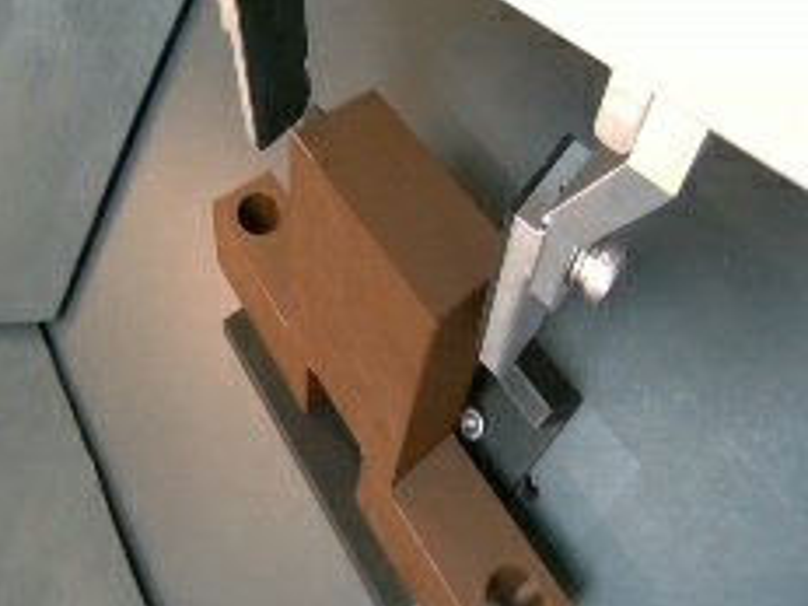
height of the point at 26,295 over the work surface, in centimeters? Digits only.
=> 2.2
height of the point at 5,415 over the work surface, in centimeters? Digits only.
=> 3.2
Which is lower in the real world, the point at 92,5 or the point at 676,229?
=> point at 676,229
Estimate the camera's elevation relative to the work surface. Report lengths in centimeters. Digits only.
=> 21.0
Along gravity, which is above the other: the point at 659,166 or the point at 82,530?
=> point at 659,166
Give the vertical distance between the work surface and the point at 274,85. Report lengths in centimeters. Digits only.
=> 9.3
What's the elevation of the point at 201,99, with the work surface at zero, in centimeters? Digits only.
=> 0.0
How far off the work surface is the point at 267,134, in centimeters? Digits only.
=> 9.1
